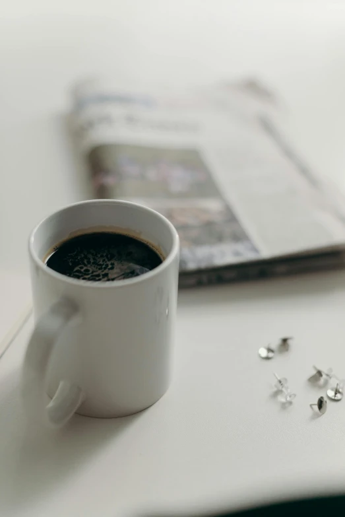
1. i wonder if the mug handle at (41, 363) is wider than 70 millimetres
Nope
2. From end to end, how long is the mug rim at (106, 284)? Give it in mm. Leave out the unit.
78
3. Give me the width of the white ceramic mug at (99, 321), please. Give it in mm. Leave out the unit.
77
4. What's the real length of the white ceramic mug at (99, 321), longest dimension? Give it in mm. Leave out the unit.
118
